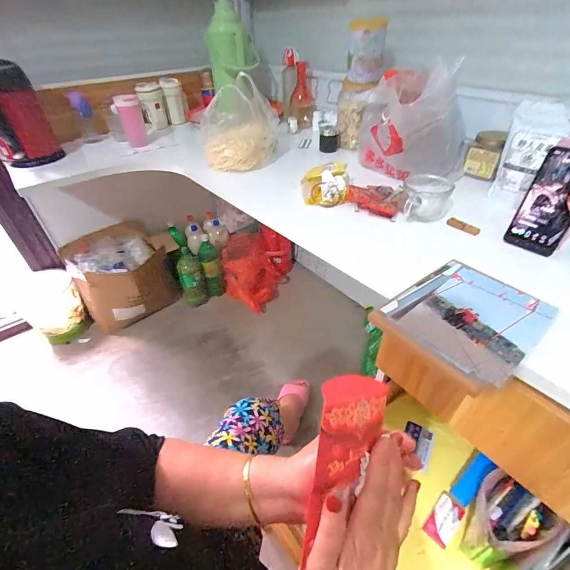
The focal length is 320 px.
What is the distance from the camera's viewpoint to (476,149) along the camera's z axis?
30.67 inches

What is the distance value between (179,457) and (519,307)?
46.6 cm

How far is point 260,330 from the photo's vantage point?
1448 millimetres

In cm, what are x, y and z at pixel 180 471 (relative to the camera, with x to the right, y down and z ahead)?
(-11.2, 20.0, 33.8)

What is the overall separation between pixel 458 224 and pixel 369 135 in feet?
1.190

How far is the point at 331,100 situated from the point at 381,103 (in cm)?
47.6

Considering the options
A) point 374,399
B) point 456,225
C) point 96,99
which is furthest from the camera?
point 96,99

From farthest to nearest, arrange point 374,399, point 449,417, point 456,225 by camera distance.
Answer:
point 456,225, point 449,417, point 374,399

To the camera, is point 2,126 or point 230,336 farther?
point 230,336

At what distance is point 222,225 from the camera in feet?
5.254

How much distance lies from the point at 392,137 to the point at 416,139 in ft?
0.172

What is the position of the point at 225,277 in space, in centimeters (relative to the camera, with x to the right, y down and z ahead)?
(-28.4, -3.5, 150.4)

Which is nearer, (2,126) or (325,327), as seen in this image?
(2,126)

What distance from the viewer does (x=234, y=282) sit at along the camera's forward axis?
150.8 cm

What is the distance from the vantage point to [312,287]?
64.10 inches

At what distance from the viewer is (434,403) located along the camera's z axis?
503 millimetres

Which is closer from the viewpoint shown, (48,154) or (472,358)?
(472,358)

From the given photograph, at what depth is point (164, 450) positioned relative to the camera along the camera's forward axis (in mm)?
357

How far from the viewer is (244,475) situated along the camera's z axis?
0.330 metres

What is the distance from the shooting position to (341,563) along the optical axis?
249 mm

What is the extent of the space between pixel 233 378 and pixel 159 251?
60.2 cm

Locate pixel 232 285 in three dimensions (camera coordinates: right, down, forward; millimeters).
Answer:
(-253, 1, 1513)

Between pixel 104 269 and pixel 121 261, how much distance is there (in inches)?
2.93
